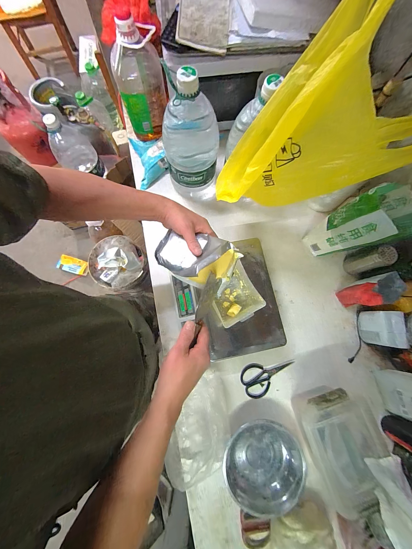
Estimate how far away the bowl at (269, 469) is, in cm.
57.7
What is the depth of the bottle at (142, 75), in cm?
66.8
